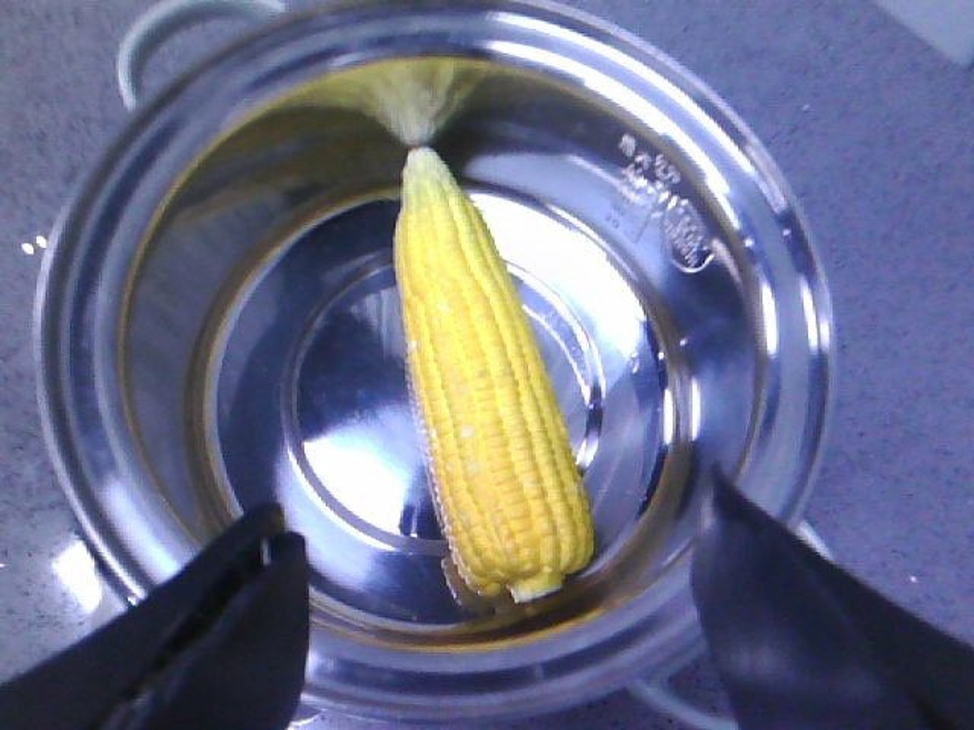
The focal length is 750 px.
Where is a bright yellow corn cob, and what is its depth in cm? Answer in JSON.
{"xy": [512, 502], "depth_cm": 24.8}
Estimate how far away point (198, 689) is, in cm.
8.0
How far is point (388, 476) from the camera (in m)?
0.309
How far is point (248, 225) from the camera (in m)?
0.295
